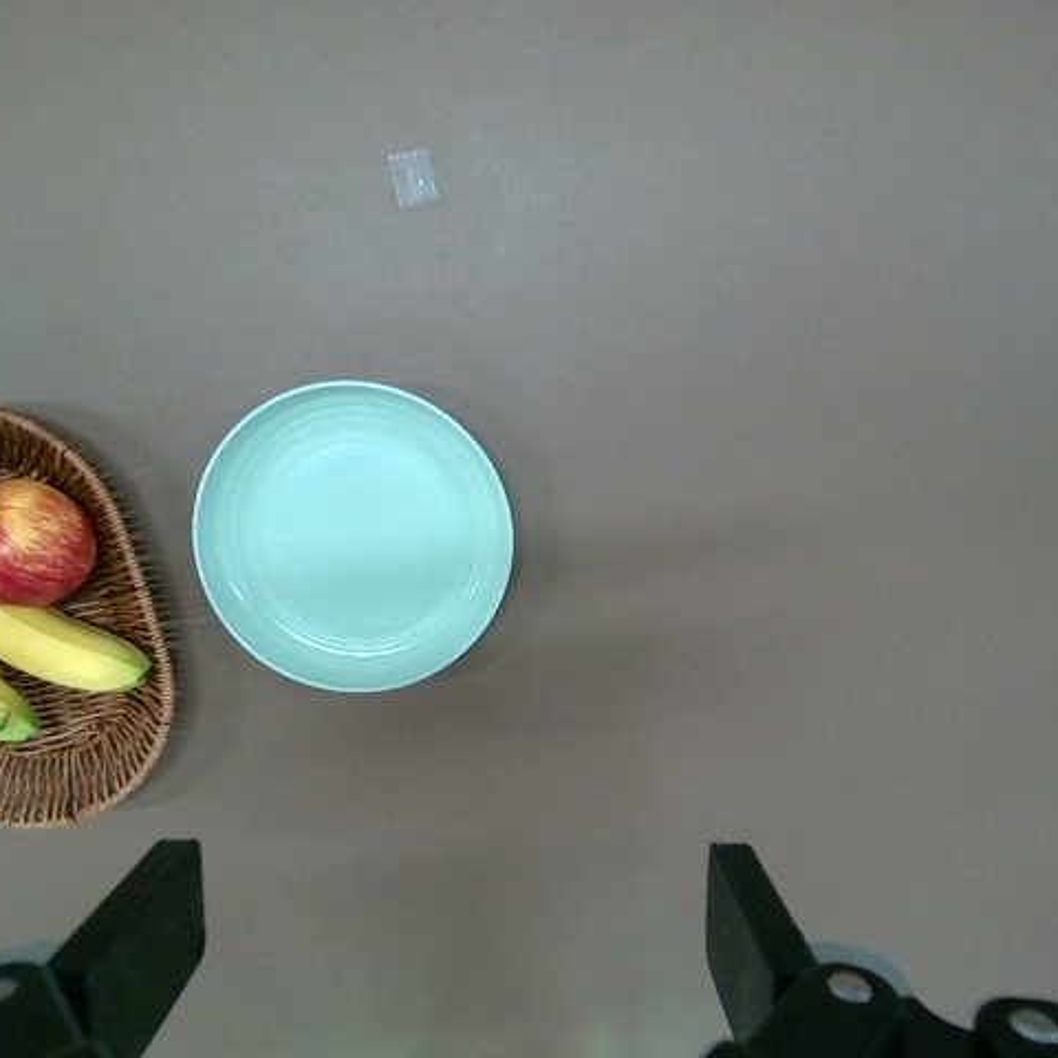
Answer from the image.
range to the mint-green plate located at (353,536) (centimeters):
54.9
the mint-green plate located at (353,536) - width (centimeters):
19.9
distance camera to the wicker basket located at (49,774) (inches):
22.3
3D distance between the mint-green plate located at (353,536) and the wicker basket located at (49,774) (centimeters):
26.2
